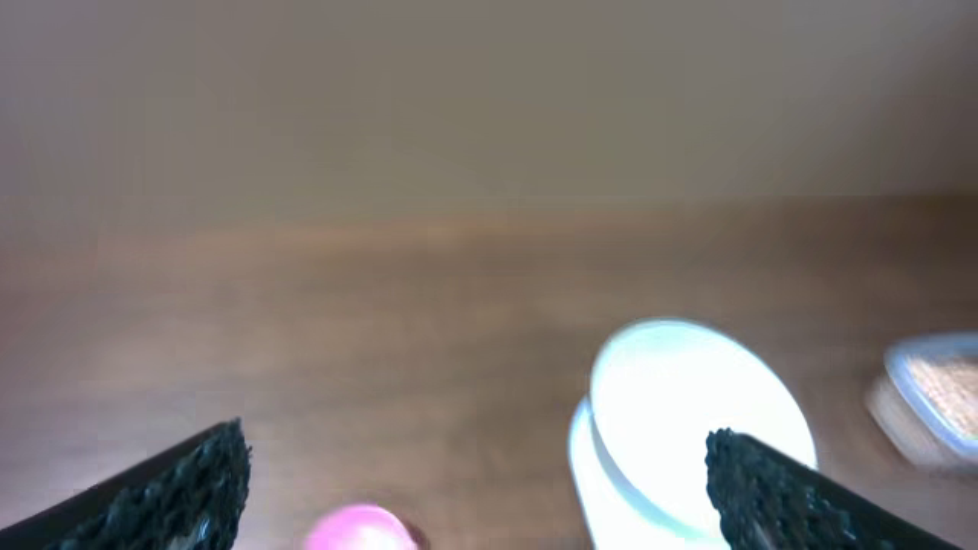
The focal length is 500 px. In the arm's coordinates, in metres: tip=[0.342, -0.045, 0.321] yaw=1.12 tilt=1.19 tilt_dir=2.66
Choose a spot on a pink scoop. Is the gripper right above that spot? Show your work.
Pink scoop: pixel (361, 527)
Going straight down, the gripper lands: below the image
Error right in the image ≈ -0.066 m
Error up in the image ≈ 0.067 m
Image right, in the arm's axes = (cos(yaw), sin(yaw)) = (cos(1.12), sin(1.12)) = (0.436, 0.900)
Image up, in the arm's axes = (-sin(yaw), cos(yaw)) = (-0.900, 0.436)
Move = error right × image right + error up × image up = -0.066 × (0.436, 0.900) + 0.067 × (-0.900, 0.436) = (-0.089, -0.030) m
Target = tip + move = (0.342, -0.045) + (-0.089, -0.030) = (0.253, -0.075) m
Distance to move = √((-0.089)² + (-0.030)²) = 0.094 m
Lined up (within 0.02 m)? 0.094 ≥ 0.02, so no
